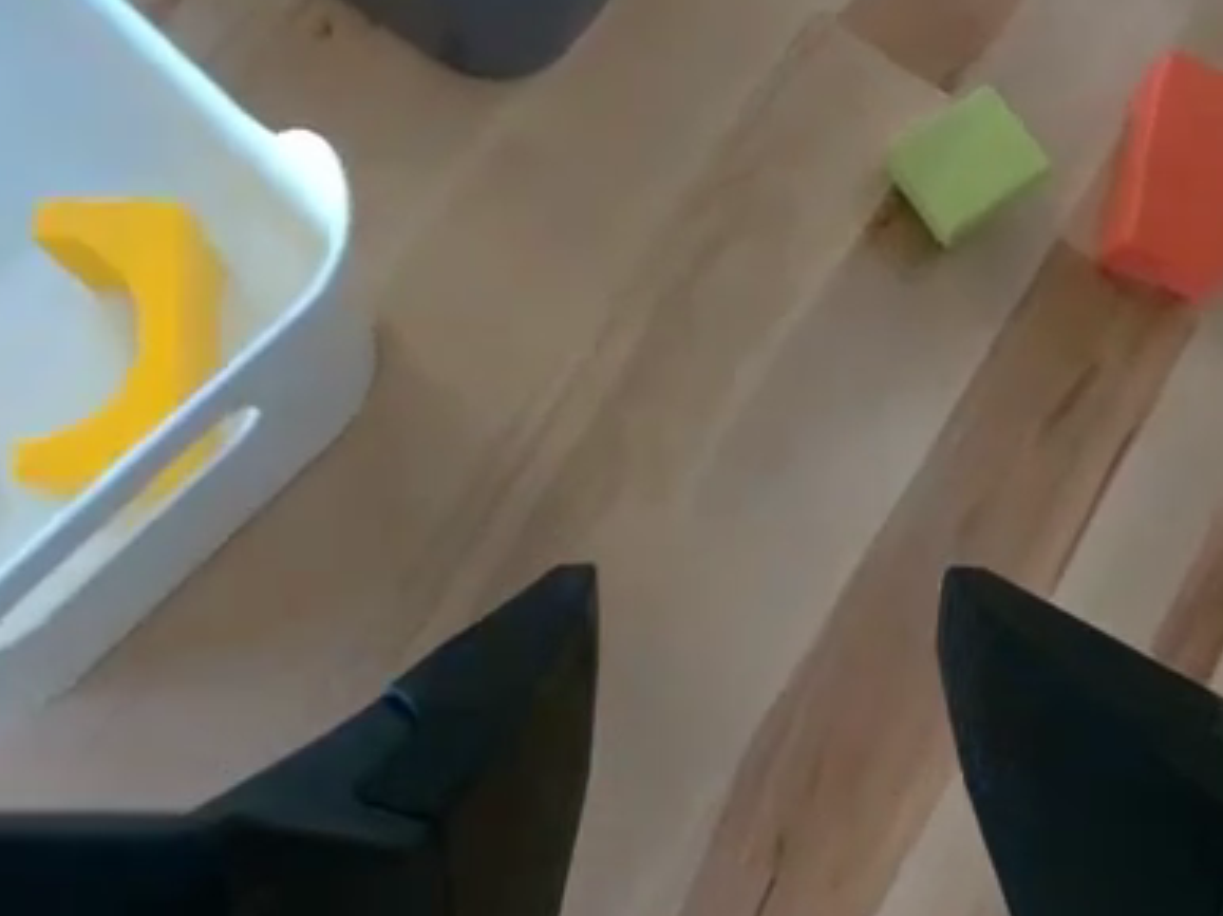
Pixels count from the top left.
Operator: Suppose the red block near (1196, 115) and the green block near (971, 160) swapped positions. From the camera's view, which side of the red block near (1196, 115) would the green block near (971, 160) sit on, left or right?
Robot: right
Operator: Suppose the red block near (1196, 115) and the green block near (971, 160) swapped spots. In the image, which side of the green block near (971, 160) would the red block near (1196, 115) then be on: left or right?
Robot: left
